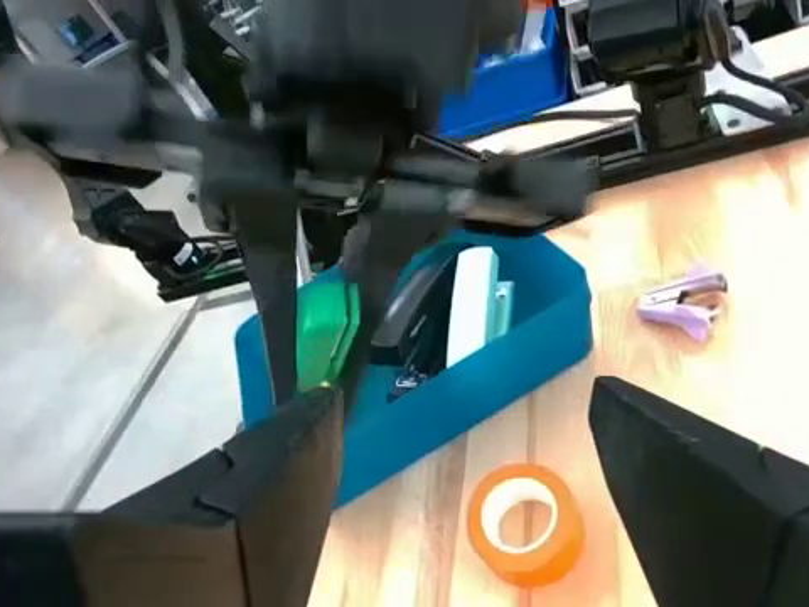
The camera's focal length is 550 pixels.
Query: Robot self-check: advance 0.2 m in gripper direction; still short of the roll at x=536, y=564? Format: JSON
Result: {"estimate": false}
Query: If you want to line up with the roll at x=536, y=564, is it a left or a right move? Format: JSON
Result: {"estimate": "right"}
